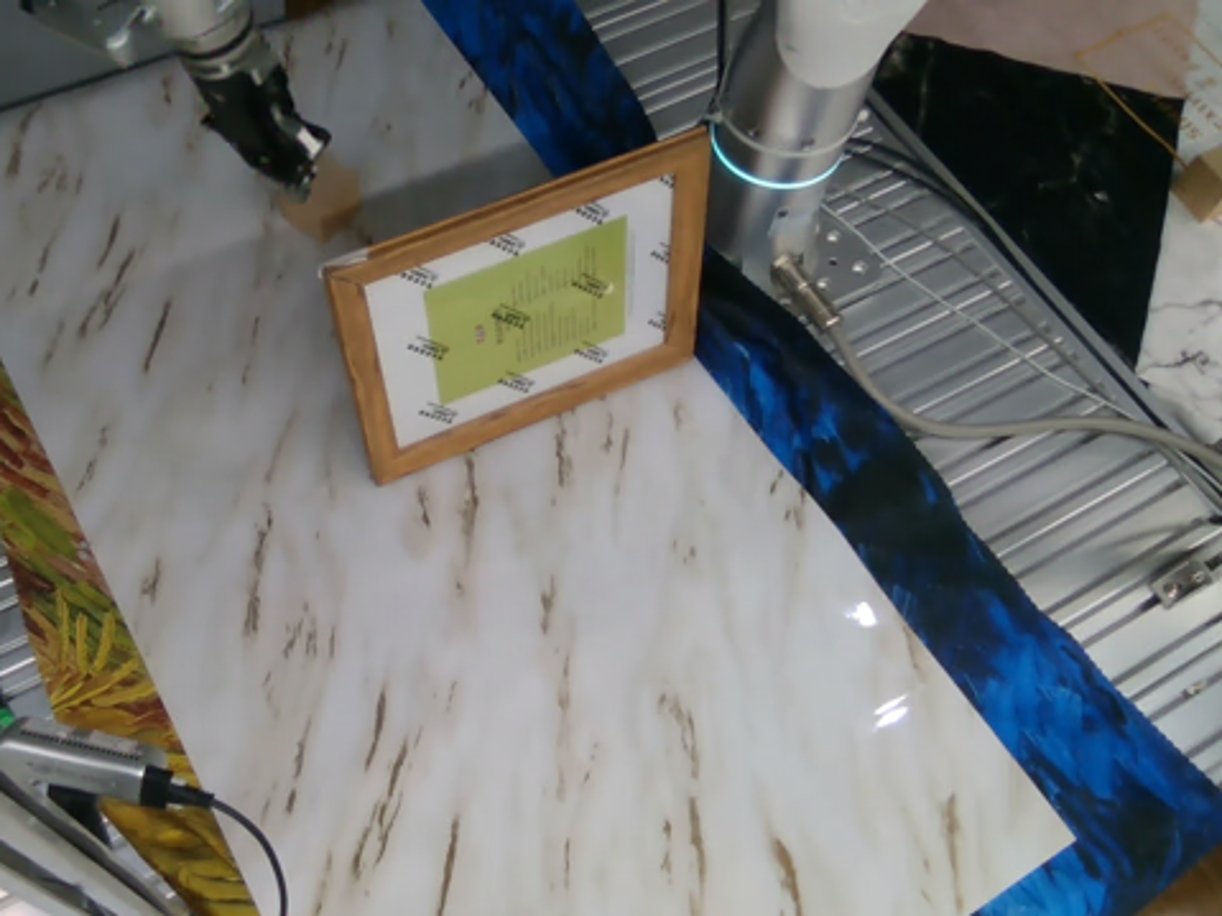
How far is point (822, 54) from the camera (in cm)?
93.6
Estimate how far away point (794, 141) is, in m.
1.024
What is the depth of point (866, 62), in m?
0.951
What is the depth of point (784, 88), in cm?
97.8
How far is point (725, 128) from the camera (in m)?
1.064
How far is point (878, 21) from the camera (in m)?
0.906
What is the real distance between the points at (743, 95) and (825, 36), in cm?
11.0
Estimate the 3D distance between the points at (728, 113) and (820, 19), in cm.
15.8
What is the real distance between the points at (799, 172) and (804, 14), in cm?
18.5
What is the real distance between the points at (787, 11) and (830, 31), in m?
0.039
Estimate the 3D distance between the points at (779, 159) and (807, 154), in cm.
2.4
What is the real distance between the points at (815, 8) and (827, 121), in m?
0.133
